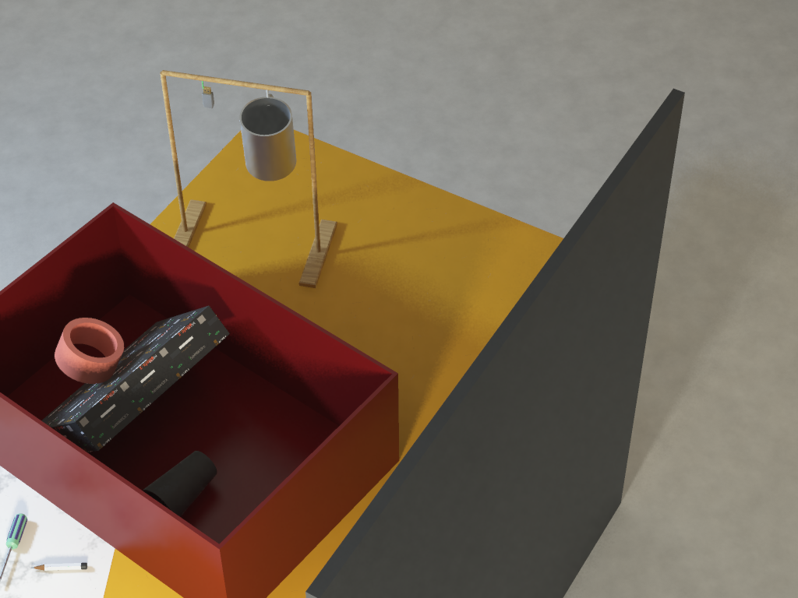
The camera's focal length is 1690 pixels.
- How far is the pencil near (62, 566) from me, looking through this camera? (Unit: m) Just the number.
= 2.56
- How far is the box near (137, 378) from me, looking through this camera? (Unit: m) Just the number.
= 2.60
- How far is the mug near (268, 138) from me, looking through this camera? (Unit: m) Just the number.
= 2.71
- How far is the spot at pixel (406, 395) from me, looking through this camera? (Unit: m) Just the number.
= 2.79
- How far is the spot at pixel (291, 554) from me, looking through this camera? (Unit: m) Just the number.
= 2.53
